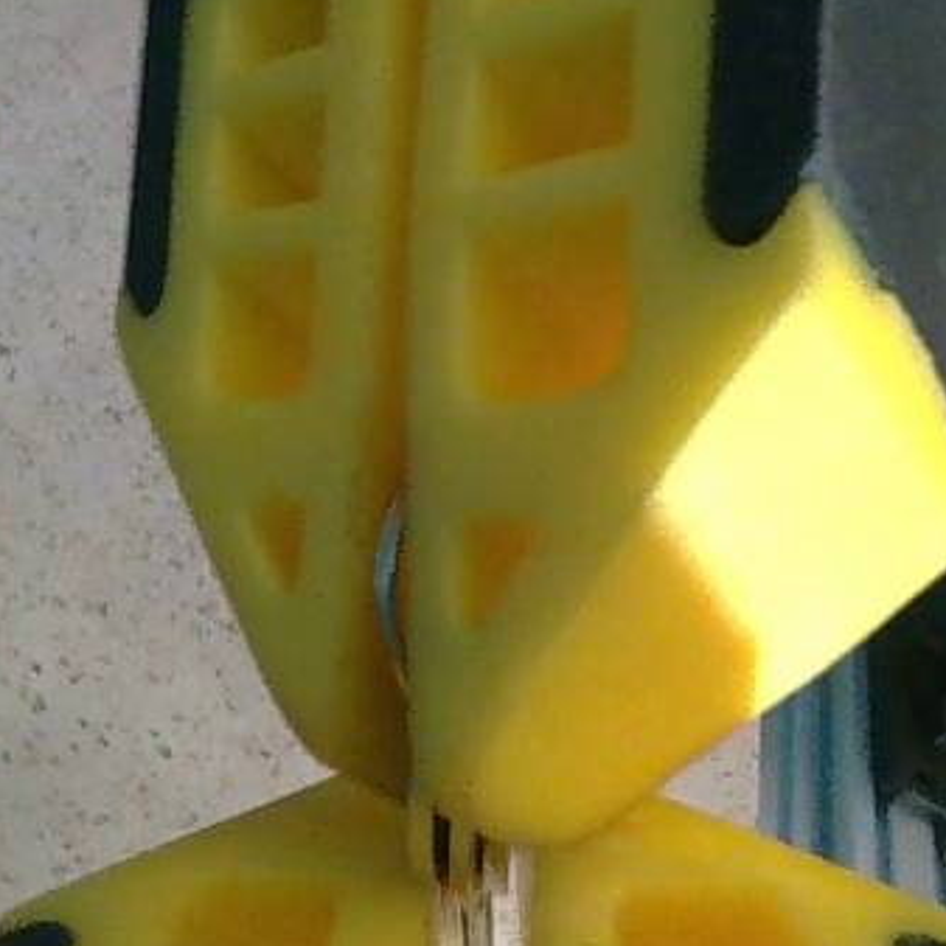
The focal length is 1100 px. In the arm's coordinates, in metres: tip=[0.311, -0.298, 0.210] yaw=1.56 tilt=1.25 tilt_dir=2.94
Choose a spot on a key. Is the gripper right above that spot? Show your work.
Key: pixel (464, 919)
Going straight down, the gripper lands at: (478, 818)
Gap right in the image ≈ -0.010 m
Gap up in the image ≈ -0.013 m
Image right, in the arm's axes = (cos(yaw), sin(yaw)) = (cos(1.56), sin(1.56)) = (0.011, 1.000)
Image up, in the arm's axes = (-sin(yaw), cos(yaw)) = (-1.000, 0.011)
Move = gap right · image right + gap up · image up = -0.010 · (0.011, 1.000) + (-0.013) · (-1.000, 0.011) = (0.013, -0.010) m
Target = tip + move = (0.311, -0.298) + (0.013, -0.010) = (0.324, -0.308) m
Length of the move = √(0.013² + (-0.010)²) = 0.016 m
Lined up (within 0.02 m)? 0.016 < 0.02, so yes
